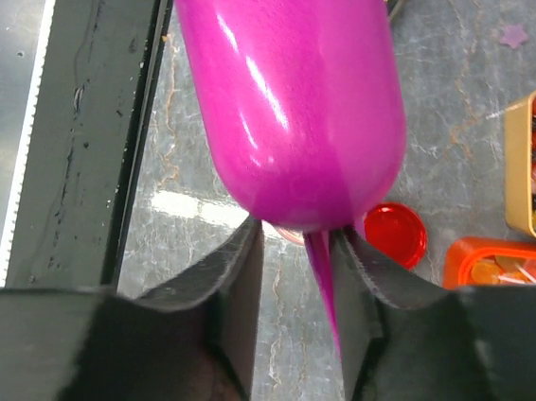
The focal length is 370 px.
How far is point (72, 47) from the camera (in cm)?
39.5
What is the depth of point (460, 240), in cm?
32.4
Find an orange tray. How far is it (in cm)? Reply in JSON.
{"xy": [468, 252], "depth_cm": 28.8}
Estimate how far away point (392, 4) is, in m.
0.32
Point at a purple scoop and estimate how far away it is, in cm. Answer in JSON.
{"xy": [285, 25], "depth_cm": 9.9}
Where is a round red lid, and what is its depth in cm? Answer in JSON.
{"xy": [394, 230], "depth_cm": 33.6}
